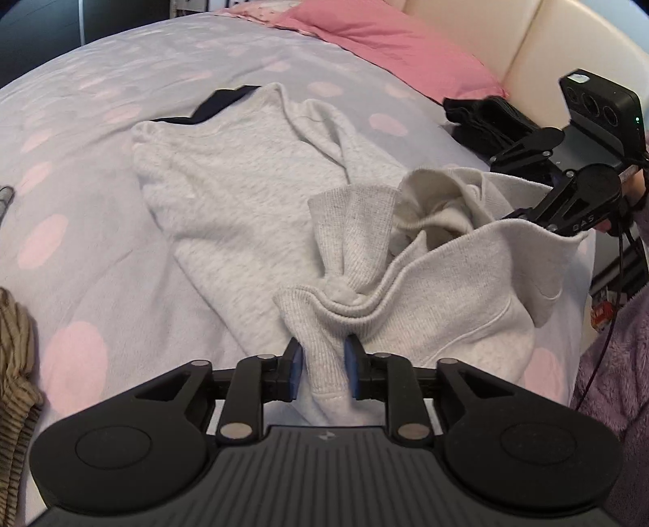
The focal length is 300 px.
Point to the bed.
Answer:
[81, 121]

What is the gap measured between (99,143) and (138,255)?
234mm

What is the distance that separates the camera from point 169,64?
502mm

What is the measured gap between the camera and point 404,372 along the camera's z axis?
0.289 feet

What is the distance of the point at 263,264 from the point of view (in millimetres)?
223

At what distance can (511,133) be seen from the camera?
0.411 metres

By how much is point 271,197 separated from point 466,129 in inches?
15.30

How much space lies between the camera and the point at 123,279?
0.209m

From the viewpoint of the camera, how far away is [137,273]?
21.6 centimetres

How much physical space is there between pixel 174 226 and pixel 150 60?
648mm

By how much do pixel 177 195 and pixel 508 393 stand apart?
0.876 feet

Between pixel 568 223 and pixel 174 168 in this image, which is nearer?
pixel 568 223

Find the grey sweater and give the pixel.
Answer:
[252,194]

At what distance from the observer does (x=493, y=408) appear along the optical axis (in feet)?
0.201

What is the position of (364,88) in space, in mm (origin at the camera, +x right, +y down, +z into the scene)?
(78, -369, 531)

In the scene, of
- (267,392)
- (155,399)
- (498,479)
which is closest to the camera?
(498,479)

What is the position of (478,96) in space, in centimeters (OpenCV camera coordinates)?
(43.7, -50.2, 68.3)

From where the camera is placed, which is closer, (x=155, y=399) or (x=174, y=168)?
(x=155, y=399)

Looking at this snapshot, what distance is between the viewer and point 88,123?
0.332m
